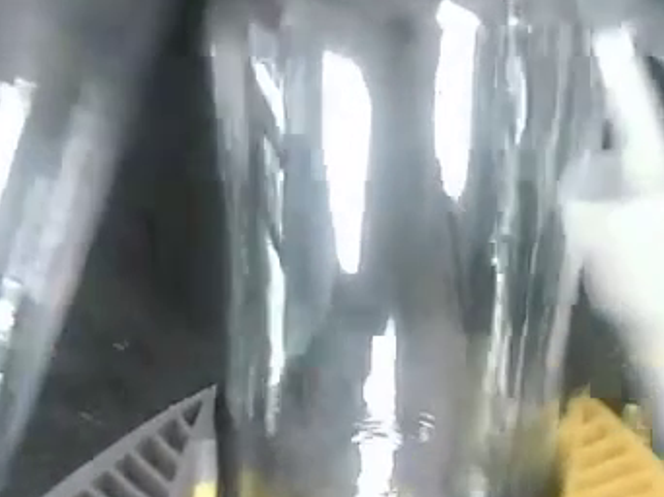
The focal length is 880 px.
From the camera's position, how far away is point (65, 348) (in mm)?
147

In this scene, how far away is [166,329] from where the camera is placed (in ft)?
0.475

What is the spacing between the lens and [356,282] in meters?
0.102

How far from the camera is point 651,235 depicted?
0.116 meters

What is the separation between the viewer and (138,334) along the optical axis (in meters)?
0.146

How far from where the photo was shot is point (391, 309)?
103 millimetres

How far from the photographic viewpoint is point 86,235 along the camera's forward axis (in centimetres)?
14.1
